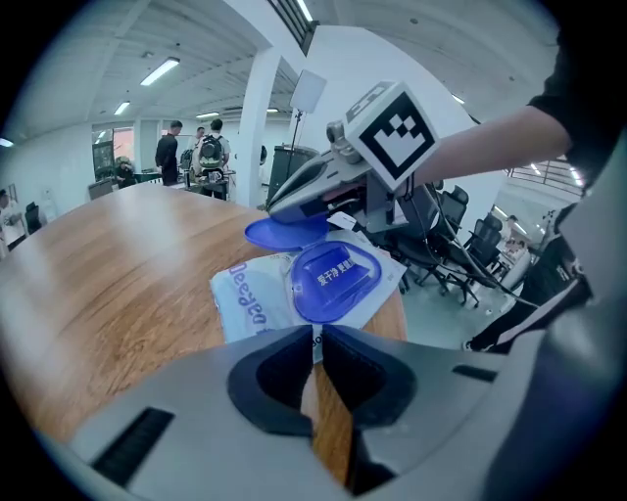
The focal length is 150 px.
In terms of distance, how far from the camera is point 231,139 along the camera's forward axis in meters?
3.83

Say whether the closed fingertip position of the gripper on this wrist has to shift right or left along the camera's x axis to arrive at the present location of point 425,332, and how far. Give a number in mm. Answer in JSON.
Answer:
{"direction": "right", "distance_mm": 1010}

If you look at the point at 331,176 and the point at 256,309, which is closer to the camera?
the point at 256,309

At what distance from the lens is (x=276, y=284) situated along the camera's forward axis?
0.385ft

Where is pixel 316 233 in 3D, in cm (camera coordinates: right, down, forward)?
(0.1, -2.1, 17.1)

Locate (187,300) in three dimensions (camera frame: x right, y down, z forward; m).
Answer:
(-0.119, 0.046, 0.108)

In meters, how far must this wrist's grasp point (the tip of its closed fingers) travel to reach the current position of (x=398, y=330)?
0.09

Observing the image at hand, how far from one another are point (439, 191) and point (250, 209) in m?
1.86

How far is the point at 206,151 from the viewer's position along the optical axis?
62.22 inches

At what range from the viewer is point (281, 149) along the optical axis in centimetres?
157.0

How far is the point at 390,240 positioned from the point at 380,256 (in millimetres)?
1352

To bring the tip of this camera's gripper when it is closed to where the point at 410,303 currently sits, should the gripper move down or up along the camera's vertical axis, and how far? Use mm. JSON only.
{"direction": "down", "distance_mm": 493}

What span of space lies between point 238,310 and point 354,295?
0.10m

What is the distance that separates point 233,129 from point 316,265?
6.00 meters

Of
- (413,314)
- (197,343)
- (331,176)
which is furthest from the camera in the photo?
(413,314)

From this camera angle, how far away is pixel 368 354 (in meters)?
0.07

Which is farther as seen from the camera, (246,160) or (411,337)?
(246,160)

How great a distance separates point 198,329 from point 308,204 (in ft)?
0.50

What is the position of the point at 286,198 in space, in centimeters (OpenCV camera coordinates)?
(-3.2, -5.7, 15.3)

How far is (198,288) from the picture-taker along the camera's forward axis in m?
0.12

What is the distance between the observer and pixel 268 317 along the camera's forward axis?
3.95 inches

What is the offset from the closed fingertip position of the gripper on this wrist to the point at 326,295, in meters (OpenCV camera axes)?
(0.001, -0.017, 0.008)

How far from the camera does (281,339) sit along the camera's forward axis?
0.08 meters

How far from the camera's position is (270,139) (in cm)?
380.3

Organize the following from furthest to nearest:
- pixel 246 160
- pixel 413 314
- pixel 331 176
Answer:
pixel 246 160
pixel 413 314
pixel 331 176

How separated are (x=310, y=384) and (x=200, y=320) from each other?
3.96 inches
